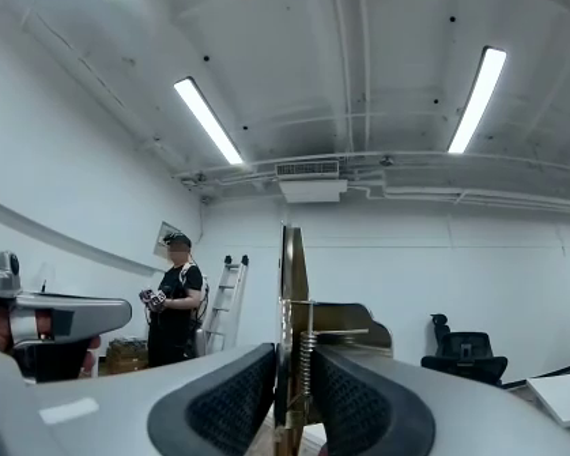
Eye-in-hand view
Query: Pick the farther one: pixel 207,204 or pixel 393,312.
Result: pixel 207,204
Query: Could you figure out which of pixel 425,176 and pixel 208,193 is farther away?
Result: pixel 208,193
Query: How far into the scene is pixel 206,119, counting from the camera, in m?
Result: 4.39 m
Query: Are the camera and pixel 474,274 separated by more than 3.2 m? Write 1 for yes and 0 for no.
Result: 1
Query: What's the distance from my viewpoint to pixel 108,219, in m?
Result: 5.14 m
